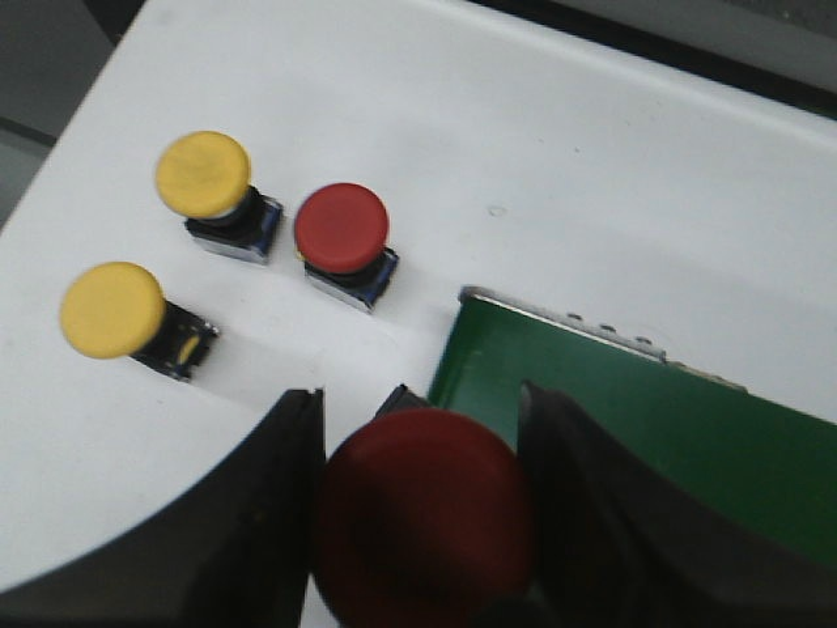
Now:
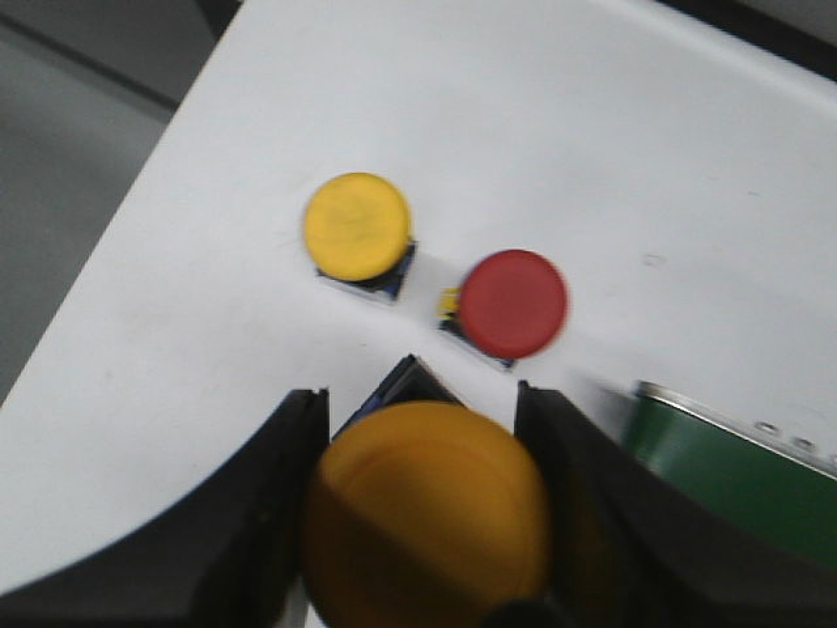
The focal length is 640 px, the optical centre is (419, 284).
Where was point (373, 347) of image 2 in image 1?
[252, 303]
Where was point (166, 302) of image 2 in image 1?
[63, 278]
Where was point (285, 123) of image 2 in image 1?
[168, 118]
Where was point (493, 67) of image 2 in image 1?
[350, 60]
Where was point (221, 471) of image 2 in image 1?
on the gripper
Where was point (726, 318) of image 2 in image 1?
[562, 253]
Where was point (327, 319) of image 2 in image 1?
[210, 282]
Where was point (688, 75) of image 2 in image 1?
[517, 55]
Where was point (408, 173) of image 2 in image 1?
[279, 153]
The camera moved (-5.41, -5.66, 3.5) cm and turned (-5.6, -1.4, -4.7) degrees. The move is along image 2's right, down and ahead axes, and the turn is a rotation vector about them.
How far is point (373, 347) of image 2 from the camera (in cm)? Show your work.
In image 1: (252, 303)
Lens distortion: small
Without the rotation = (252, 303) rotated by (5.6, 1.4, 4.7) degrees = (270, 227)
Shift in y = 227 - 347 = -120 px
Pixels from centre = 227 - 284 = -57 px
Depth = (focal length · move down - pixels from centre · move ahead) / shift = (640 · (-5.66) - (-57) · 3.5) / (-120) = (-3622.4 - (-199.5)) / (-120) = -3422.9 / (-120) = 28.5 cm
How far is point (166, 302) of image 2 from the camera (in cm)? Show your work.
In image 1: (63, 278)
Lens distortion: small
Without the rotation = (63, 278) rotated by (5.6, 1.4, 4.7) degrees = (85, 187)
Shift in y = 187 - 302 = -115 px
Pixels from centre = 187 - 284 = -97 px
Depth = (focal length · move down - pixels from centre · move ahead) / shift = (640 · (-5.66) - (-97) · 3.5) / (-115) = (-3622.4 - (-339.5)) / (-115) = -3282.9 / (-115) = 28.5 cm
